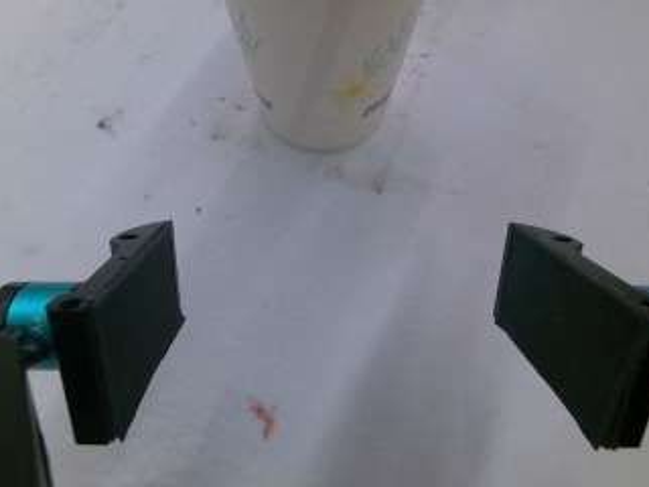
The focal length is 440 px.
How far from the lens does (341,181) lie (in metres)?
0.174

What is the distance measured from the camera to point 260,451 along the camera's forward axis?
0.132m

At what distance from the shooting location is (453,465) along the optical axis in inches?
5.19

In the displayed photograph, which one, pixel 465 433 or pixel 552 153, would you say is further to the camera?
pixel 552 153

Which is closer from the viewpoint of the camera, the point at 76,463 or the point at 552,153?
the point at 76,463

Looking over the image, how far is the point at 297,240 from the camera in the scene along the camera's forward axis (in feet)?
0.533

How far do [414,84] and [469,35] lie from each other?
0.136 feet

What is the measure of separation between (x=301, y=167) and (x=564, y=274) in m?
0.112

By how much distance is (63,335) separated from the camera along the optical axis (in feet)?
0.222

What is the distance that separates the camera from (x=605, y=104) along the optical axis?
0.631ft

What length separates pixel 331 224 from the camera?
0.543ft

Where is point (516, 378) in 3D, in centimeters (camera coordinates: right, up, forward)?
(6.1, -4.3, 14.3)

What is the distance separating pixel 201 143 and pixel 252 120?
23mm

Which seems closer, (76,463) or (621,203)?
(76,463)

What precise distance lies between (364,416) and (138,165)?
0.422ft

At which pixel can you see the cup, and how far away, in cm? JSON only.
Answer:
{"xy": [325, 70], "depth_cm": 13.9}

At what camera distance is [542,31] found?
0.211 metres

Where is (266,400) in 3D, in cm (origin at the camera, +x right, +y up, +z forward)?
(-1.8, -5.0, 13.8)
